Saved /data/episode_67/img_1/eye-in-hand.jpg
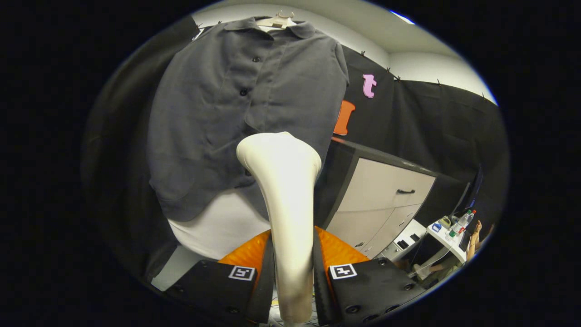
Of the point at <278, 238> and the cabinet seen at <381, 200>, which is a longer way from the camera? The cabinet seen at <381, 200> is further.
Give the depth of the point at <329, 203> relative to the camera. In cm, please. Roughly 36.2 centimetres from the viewpoint.
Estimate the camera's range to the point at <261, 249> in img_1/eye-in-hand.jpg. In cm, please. The camera is 9.8 centimetres from the point at <261, 249> in img_1/eye-in-hand.jpg.
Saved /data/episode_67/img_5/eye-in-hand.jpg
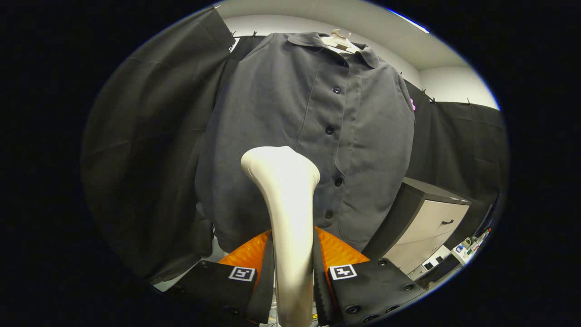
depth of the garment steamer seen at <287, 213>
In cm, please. Its depth is about 11.5 centimetres.
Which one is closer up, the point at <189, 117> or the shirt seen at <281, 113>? The shirt seen at <281, 113> is nearer the lens.
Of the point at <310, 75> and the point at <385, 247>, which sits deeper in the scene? The point at <385, 247>, it's more distant.
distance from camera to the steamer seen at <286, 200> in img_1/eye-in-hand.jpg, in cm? It's about 12.0 centimetres away.
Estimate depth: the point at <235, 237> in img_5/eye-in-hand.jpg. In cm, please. 29.2 centimetres.
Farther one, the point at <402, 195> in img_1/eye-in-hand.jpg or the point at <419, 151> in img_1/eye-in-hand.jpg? Farther: the point at <419, 151> in img_1/eye-in-hand.jpg
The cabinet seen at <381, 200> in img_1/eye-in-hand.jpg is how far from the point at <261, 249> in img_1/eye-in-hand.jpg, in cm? Straight line: 41.2 centimetres.
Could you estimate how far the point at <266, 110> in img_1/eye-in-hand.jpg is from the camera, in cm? Depth: 28.0 centimetres.
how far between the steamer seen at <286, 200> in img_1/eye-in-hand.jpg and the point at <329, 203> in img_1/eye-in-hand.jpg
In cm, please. Approximately 27.0 centimetres.
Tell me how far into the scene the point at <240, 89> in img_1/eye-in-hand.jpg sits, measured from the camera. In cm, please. Roughly 25.0 centimetres from the viewpoint.
